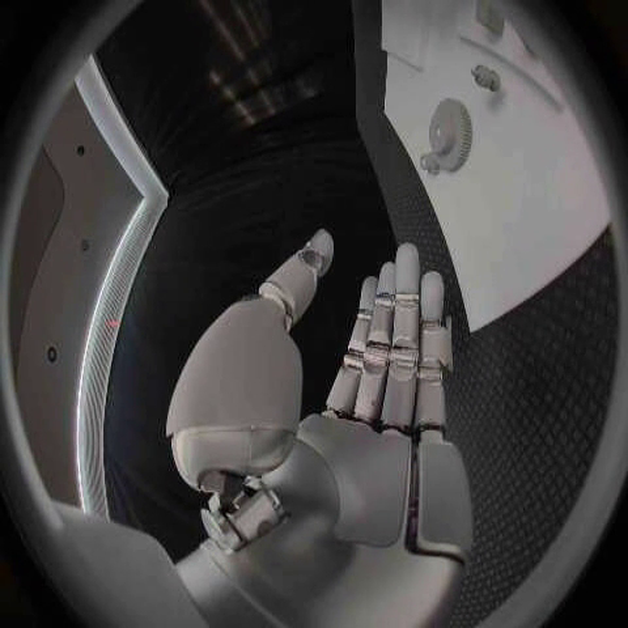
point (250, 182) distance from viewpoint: 42.6in.
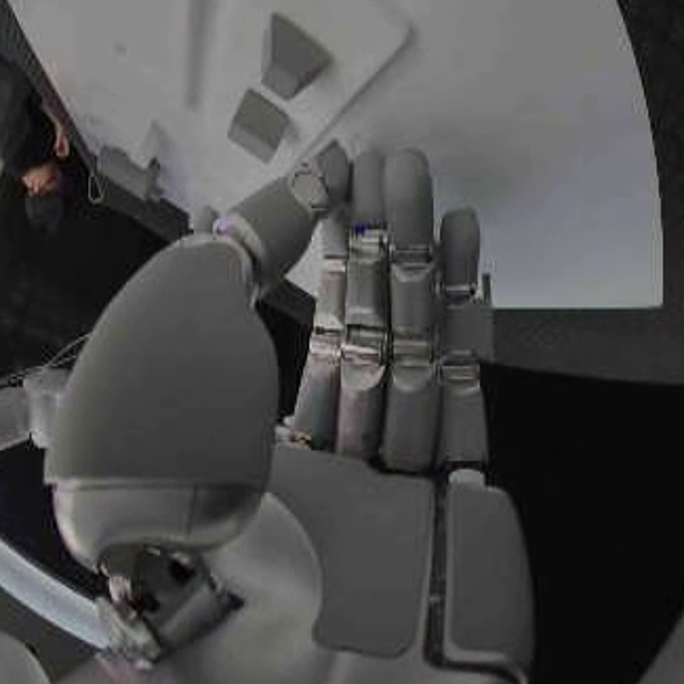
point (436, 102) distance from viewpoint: 3.3in.
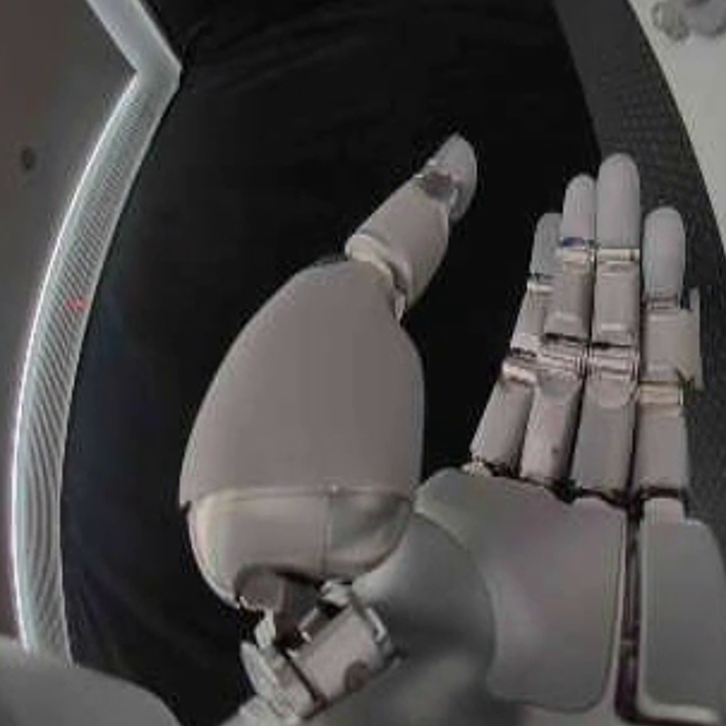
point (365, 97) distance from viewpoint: 34.6in.
